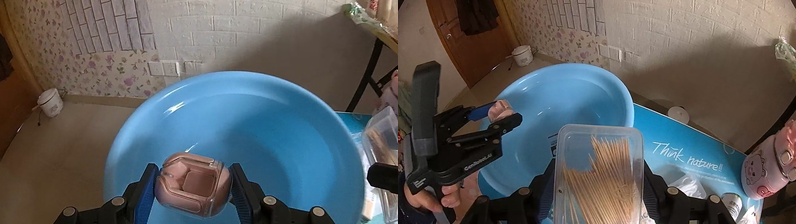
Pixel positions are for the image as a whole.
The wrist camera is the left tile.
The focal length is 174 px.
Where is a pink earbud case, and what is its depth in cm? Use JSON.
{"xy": [193, 184], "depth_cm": 9.9}
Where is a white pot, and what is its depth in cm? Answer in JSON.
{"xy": [50, 102], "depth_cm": 115.2}
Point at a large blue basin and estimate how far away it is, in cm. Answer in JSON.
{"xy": [292, 112], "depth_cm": 20.0}
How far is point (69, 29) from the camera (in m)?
0.790
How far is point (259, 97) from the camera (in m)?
0.224
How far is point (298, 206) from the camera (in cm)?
16.3
